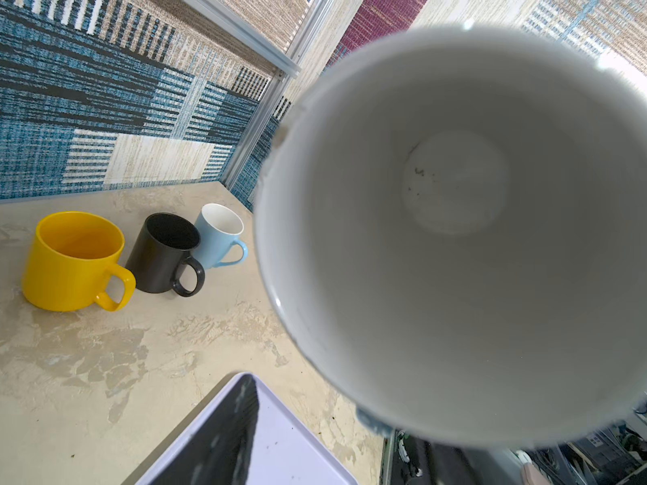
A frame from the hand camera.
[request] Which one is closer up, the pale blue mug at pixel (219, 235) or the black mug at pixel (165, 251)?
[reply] The closer one is the black mug.
